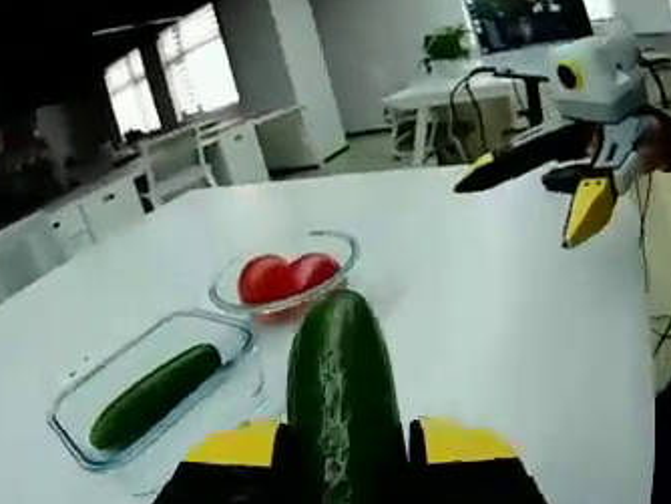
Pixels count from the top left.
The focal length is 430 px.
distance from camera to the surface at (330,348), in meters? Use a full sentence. The surface at (330,348) sits 0.12 m from the camera.
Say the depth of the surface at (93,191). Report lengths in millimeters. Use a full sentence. The camera sees the surface at (93,191) at a depth of 2310 mm.
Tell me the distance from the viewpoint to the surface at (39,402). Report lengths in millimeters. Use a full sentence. The surface at (39,402) sits 420 mm from the camera.
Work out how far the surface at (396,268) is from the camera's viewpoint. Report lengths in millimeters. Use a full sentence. In camera coordinates, the surface at (396,268) has a depth of 518 mm.
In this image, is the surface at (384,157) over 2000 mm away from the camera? yes
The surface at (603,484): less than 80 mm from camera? no
